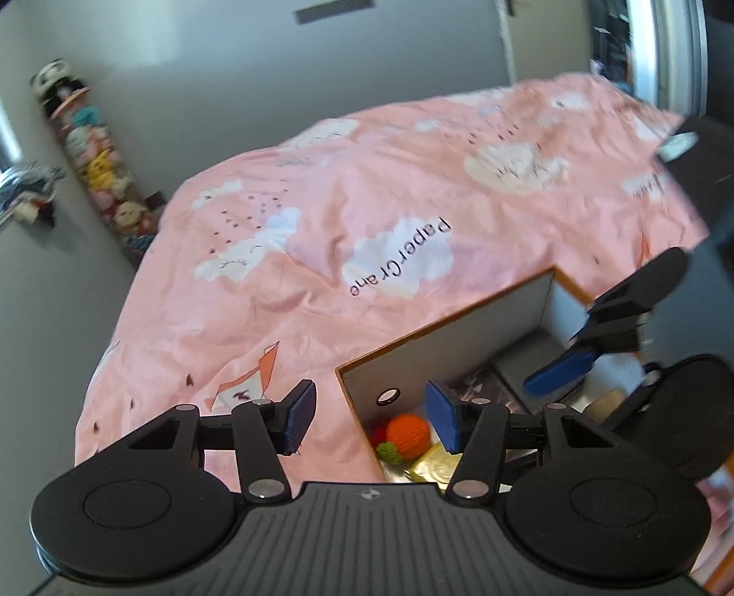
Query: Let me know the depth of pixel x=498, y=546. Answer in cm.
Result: 4.3 cm
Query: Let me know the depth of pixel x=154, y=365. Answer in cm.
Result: 39.0 cm
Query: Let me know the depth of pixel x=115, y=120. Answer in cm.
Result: 134.0 cm
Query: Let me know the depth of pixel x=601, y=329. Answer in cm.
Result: 15.8 cm
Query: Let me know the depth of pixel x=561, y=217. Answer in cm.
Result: 44.7 cm
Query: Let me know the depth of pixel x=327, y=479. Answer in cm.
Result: 28.2 cm
